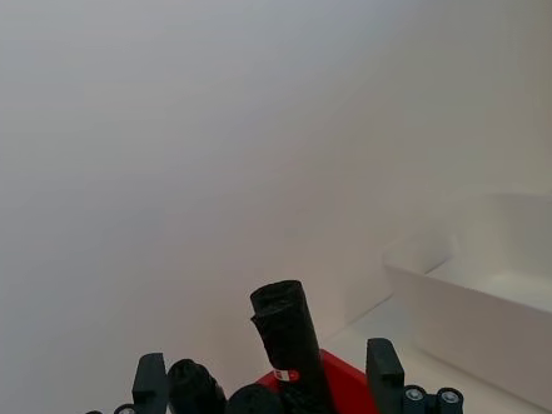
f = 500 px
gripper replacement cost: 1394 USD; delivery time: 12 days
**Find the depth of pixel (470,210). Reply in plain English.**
I'd say 618 millimetres.

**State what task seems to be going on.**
A gripper seems to be reaching for or picking up some black rolls beside a red object.

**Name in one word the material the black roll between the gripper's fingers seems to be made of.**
Plastic

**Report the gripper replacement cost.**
The gripper replacement cost is 1394 USD.

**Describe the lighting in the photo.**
The lighting is soft and rather dim, with a cool tint toward the upper left and a warmer tone toward the right.

